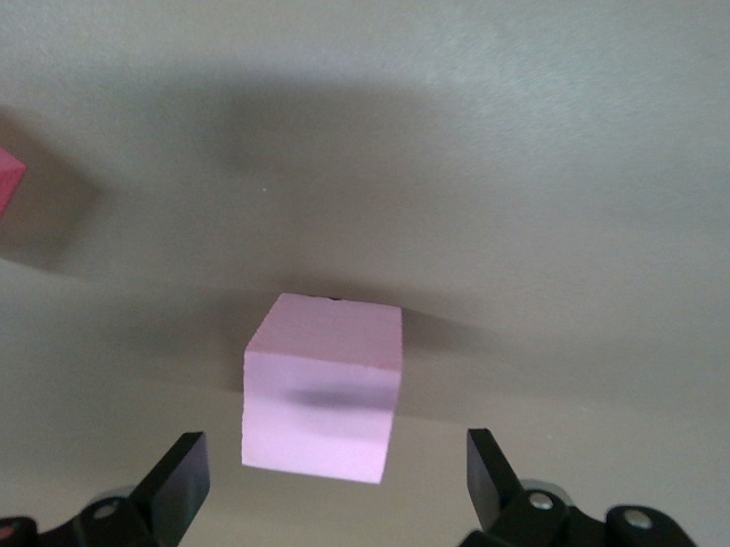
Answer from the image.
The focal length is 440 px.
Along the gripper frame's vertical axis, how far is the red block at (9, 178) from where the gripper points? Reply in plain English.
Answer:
Target offset 10.1 cm up.
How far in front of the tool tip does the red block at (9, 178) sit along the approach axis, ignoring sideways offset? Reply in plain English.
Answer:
Roughly 6.4 cm.
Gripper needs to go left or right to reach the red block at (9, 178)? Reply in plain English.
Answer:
From what I can see, left.
